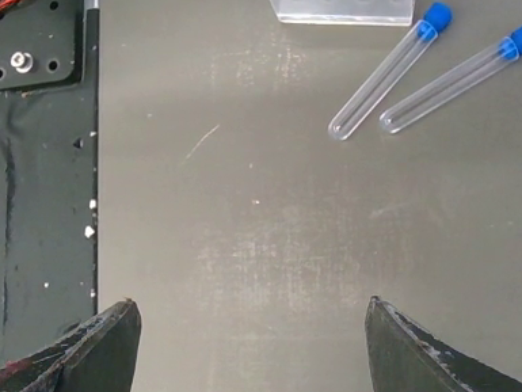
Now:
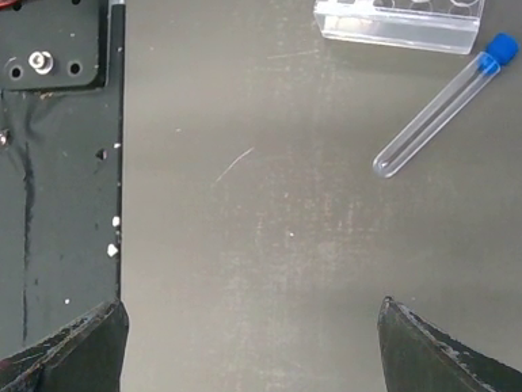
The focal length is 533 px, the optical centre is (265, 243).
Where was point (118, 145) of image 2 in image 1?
[94, 134]
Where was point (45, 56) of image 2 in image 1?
[25, 56]
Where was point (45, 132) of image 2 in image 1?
[26, 127]
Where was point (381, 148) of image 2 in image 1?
[335, 113]
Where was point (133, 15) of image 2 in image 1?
[106, 17]
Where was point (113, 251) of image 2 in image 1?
[90, 233]
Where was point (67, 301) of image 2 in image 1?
[46, 285]
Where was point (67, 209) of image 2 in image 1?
[46, 196]
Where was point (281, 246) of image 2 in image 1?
[248, 213]
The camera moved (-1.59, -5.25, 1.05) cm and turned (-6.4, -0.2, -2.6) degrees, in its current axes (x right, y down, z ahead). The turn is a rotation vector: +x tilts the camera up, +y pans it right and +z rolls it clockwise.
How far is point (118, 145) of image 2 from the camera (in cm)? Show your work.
In image 1: (94, 134)
Lens distortion: small
Without the rotation = (94, 134) rotated by (6.4, 0.2, 2.6) degrees = (97, 62)
Parallax in y = 62 - 145 = -83 px
Pixels from centre = 62 - 243 = -181 px
Depth = (focal length * move down - pixels from centre * move ahead) / parallax = (533 * (-5.25) - (-181) * 1.05) / (-83) = (-2798.25 - (-190.05)) / (-83) = -2608.2 / (-83) = 31.4 cm
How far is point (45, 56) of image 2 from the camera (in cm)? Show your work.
In image 1: (25, 56)
Lens distortion: small
Without the rotation = (25, 56) rotated by (6.4, 0.2, 2.6) degrees = (26, -25)
Parallax in y = -25 - 56 = -81 px
Pixels from centre = -25 - 243 = -268 px
Depth = (focal length * move down - pixels from centre * move ahead) / parallax = (533 * (-5.25) - (-268) * 1.05) / (-81) = (-2798.25 - (-281.4)) / (-81) = -2516.85 / (-81) = 31.1 cm
